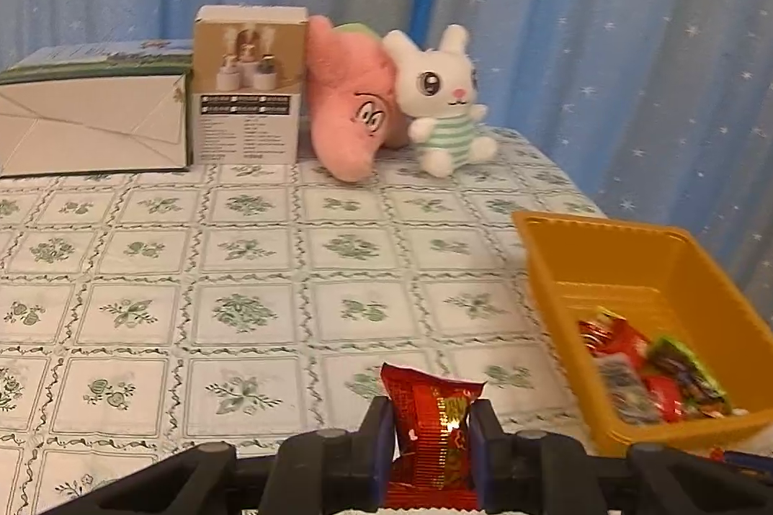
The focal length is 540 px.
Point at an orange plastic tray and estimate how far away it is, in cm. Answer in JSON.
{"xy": [650, 274], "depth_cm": 55.0}
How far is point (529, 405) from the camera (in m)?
0.394
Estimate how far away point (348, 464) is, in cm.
9.8
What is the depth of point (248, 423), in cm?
33.6
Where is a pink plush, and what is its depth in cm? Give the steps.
Position in the image: (349, 66)
Opposite edges: (308, 102), (394, 88)
Span in the image = sqrt((394 - 308)^2 + (102 - 88)^2) = 87 px
Physical span ≈ 10.9 cm
Distance from the camera = focal length * physical span / span in the image = 540 * 10.9 / 87 = 67.7 cm
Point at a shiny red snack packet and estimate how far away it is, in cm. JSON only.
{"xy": [430, 472], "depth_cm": 13.5}
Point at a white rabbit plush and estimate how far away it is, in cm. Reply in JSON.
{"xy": [438, 79], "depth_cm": 61.7}
